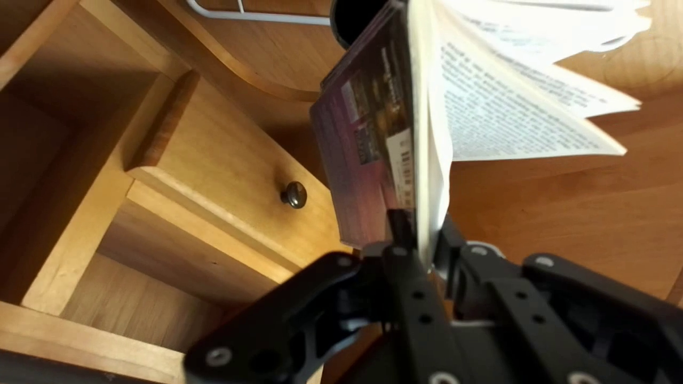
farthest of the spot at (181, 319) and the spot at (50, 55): the spot at (181, 319)
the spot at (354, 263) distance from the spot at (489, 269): 4.0 centimeters
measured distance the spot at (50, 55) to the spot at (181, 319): 25.4 centimeters
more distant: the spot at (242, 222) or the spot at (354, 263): the spot at (242, 222)
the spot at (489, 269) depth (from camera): 11.7 centimeters
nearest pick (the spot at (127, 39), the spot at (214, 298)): the spot at (127, 39)
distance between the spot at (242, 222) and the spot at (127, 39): 13.6 centimeters
